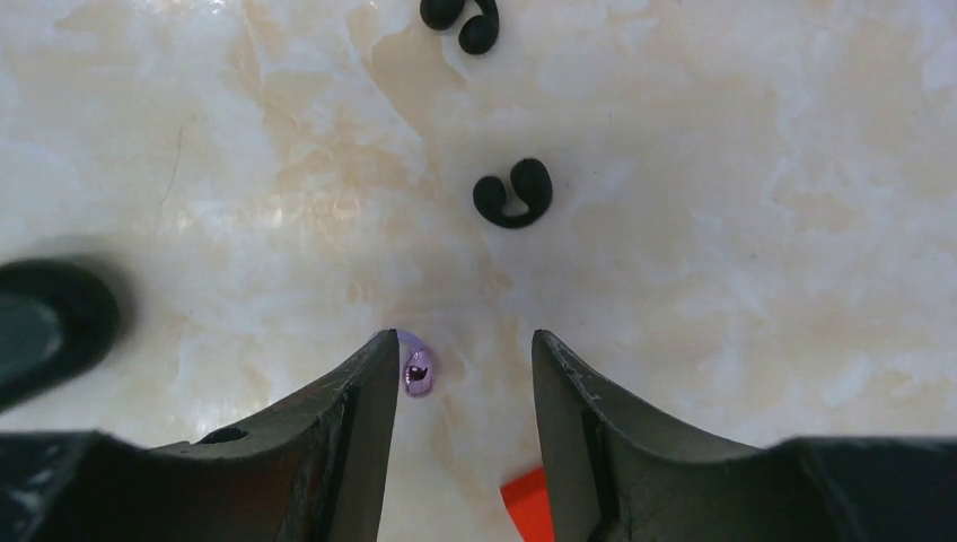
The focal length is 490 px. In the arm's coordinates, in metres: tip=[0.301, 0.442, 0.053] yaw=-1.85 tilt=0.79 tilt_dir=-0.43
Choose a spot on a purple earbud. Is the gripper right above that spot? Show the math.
Purple earbud: pixel (416, 373)
Where the gripper would land: (454, 323)
Error right in the picture ≈ -0.013 m
Error up in the picture ≈ -0.018 m
Picture right, in the arm's axes = (cos(yaw), sin(yaw)) = (cos(-1.85), sin(-1.85)) = (-0.276, -0.961)
Picture up, in the arm's axes = (-sin(yaw), cos(yaw)) = (0.961, -0.276)
Move = error right × picture right + error up × picture up = -0.013 × (-0.276, -0.961) + (-0.018) × (0.961, -0.276) = (-0.014, 0.017) m
New position = tip + move = (0.301, 0.442) + (-0.014, 0.017) = (0.287, 0.459) m
Length of the move = √((-0.014)² + 0.017²) = 0.022 m
Lined up (within 0.02 m)? 0.022 ≥ 0.02, so no
